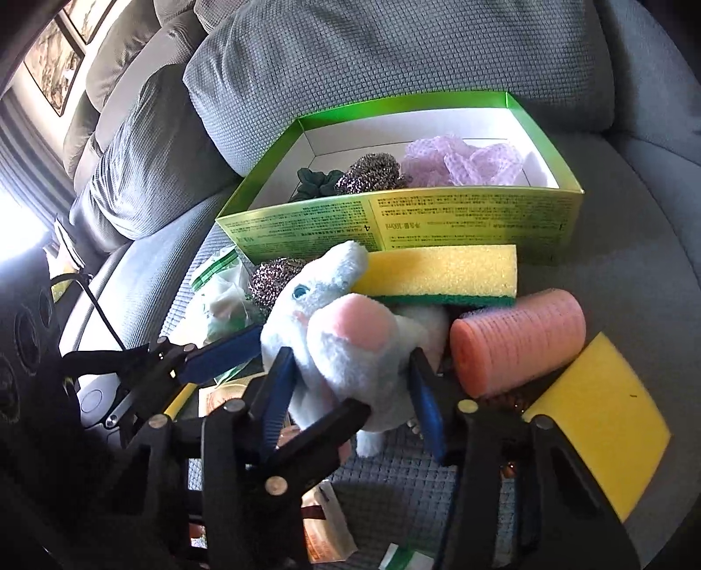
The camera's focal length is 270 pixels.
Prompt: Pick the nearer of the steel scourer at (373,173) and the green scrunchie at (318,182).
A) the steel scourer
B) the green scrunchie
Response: A

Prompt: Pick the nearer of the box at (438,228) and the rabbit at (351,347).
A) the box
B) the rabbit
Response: B

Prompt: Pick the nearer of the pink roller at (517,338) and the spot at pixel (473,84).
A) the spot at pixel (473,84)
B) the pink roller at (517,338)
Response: B

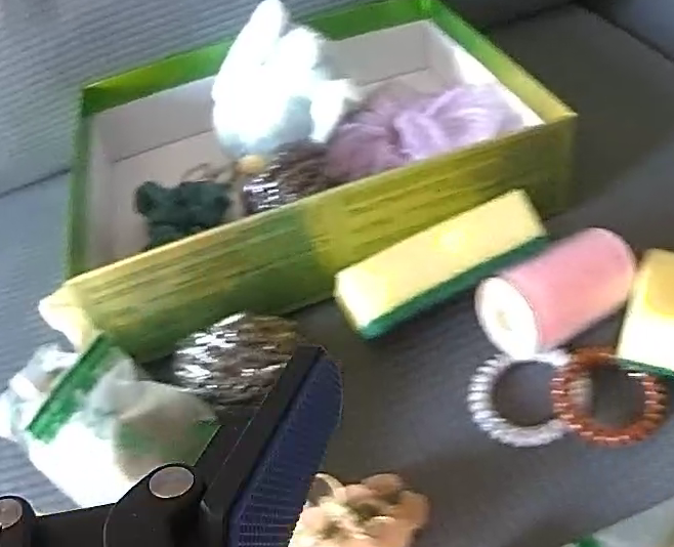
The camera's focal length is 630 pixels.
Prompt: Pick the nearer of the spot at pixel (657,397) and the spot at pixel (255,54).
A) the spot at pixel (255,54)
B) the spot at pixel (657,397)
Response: B

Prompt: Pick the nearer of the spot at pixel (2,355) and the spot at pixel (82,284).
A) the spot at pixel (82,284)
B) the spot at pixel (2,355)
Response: A

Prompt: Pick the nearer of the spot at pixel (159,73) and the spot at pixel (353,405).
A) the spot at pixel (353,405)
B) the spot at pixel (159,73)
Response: A

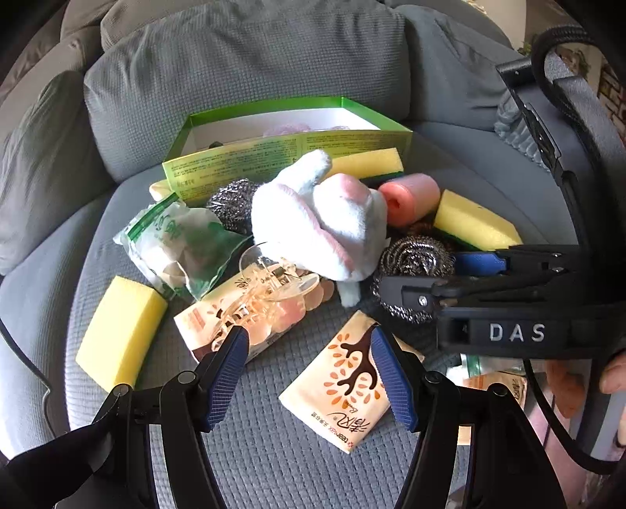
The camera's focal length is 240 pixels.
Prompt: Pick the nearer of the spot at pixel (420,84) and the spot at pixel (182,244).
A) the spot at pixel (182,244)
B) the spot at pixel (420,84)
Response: A

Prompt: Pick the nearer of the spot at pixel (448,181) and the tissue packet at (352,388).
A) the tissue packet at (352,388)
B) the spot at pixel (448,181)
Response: A

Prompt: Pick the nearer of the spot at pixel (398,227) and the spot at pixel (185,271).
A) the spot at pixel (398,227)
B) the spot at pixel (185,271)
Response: B

